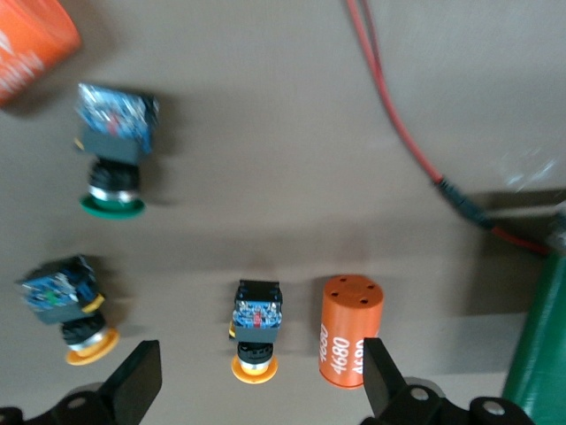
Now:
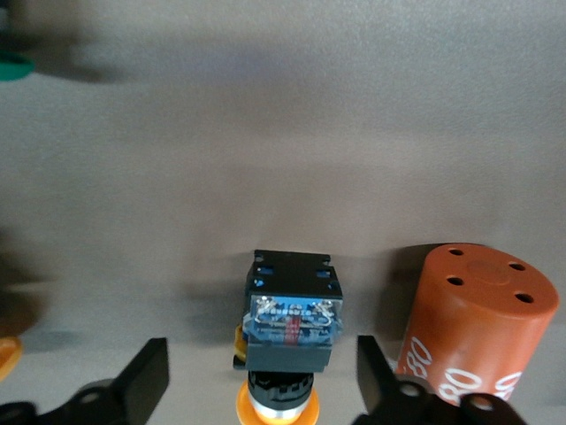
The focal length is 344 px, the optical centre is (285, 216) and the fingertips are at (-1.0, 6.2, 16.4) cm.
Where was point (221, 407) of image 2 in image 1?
[223, 373]
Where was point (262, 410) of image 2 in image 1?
[244, 364]
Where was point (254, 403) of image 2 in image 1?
[240, 361]
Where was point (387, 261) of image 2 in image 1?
[311, 285]
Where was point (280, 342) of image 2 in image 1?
[251, 325]
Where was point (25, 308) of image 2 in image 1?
[120, 311]
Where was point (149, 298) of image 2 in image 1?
[185, 306]
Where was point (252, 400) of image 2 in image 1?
[239, 360]
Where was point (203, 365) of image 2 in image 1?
[213, 344]
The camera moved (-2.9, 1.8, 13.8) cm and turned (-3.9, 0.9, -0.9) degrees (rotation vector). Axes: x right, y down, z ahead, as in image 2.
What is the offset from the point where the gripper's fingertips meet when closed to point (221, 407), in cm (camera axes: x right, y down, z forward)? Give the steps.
Same point in image 1: (223, 373)
Lens distortion: small
With the camera's turn undone = (223, 373) rotated by (3.9, -0.9, 0.9) degrees = (217, 345)
Shift in y = 345 - 407 = -62 px
Pixels from centre = 345 - 216 = 129 px
Depth = (focal length * move down - pixels from centre * move ahead) / shift = (344 * 1.8 - 129 * 13.8) / (-62) = (619.2 - 1780.2) / (-62) = -1161 / (-62) = 18.7 cm
Right of the camera = (x - centre x) * depth / focal length = (221 - 285) * 18.7 / 344 = -3.5 cm
Down from the camera = (y - centre y) * depth / focal length = (407 - 216) * 18.7 / 344 = 10.4 cm
Offset = (right, down, depth) - fingertips = (-3.5, 10.4, 18.7) - (-1.0, 6.2, 16.4) = (-2.5, 4.2, 2.3) cm
Between the fingers? no
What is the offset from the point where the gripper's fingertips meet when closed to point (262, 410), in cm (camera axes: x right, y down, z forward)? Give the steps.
Same point in image 1: (244, 364)
Lens distortion: small
With the camera's turn undone = (244, 364) rotated by (3.9, -0.9, 0.9) degrees = (238, 337)
Shift in y = 337 - 410 = -73 px
Pixels from centre = 337 - 216 = 121 px
Depth = (focal length * move down - pixels from centre * move ahead) / shift = (344 * 1.8 - 121 * 13.8) / (-73) = (619.2 - 1669.8) / (-73) = -1050.6 / (-73) = 14.4 cm
Right of the camera = (x - centre x) * depth / focal length = (262 - 285) * 14.4 / 344 = -1.0 cm
Down from the camera = (y - centre y) * depth / focal length = (410 - 216) * 14.4 / 344 = 8.1 cm
Offset = (right, down, depth) - fingertips = (-1.0, 8.1, 14.4) - (-1.0, 6.2, 16.4) = (0.0, 1.9, -2.0) cm
Between the fingers? maybe
